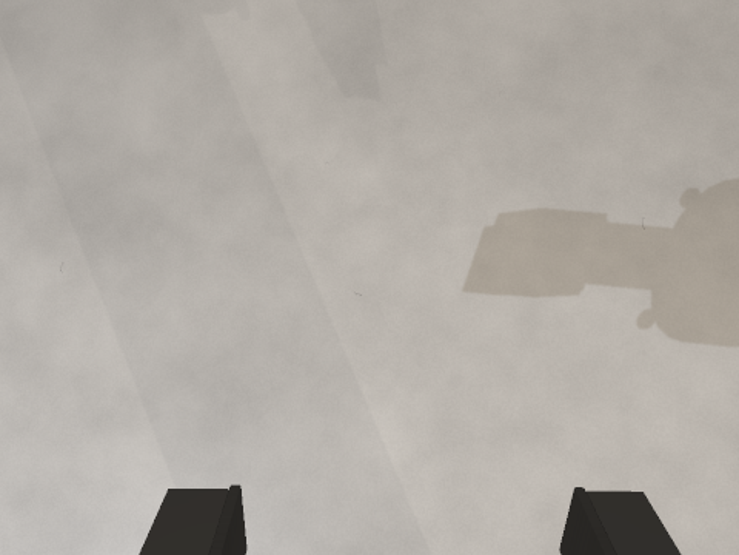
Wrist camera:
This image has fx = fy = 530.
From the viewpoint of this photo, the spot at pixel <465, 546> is 19 cm away.
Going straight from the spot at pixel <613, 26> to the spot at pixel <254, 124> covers 15 cm.
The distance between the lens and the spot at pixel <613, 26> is 21 cm.
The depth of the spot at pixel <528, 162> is 21 cm.
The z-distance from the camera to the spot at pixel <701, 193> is 20 cm.
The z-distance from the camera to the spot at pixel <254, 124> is 22 cm.
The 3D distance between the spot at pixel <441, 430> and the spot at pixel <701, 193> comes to 13 cm.
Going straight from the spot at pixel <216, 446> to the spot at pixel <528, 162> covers 16 cm.
